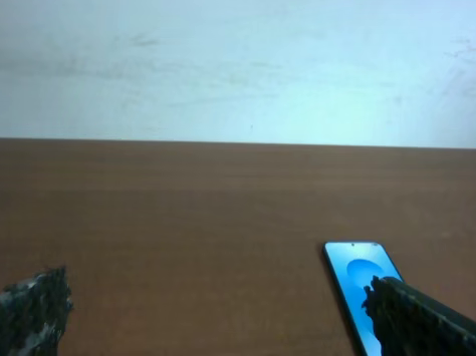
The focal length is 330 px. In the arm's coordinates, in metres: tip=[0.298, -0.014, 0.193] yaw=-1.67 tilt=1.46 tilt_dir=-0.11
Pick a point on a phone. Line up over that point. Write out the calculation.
Phone: at (360, 261)
Going straight down, the gripper lands: below the image
Error right in the image ≈ 0.169 m
Error up in the image ≈ 0.205 m
Image right, in the arm's axes = (cos(yaw), sin(yaw)) = (cos(-1.67), sin(-1.67)) = (-0.099, -0.995)
Image up, in the arm's axes = (-sin(yaw), cos(yaw)) = (0.995, -0.099)
Move = error right × image right + error up × image up = 0.169 × (-0.099, -0.995) + 0.205 × (0.995, -0.099) = (0.187, -0.188) m
Target = tip + move = (0.298, -0.014) + (0.187, -0.188) = (0.485, -0.202) m
Length of the move = √(0.187² + (-0.188)²) = 0.265 m
Already lined up (within 0.02 m)? 0.265 ≥ 0.02, so no
